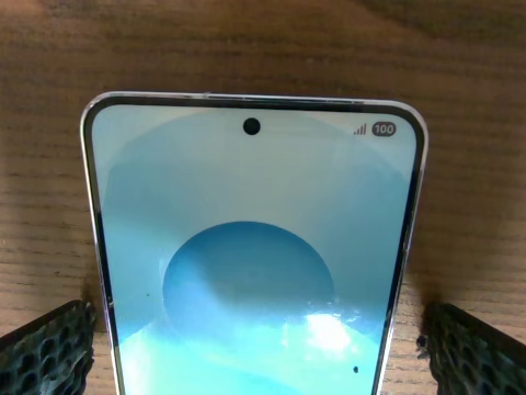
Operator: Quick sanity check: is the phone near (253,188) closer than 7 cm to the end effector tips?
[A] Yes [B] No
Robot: A
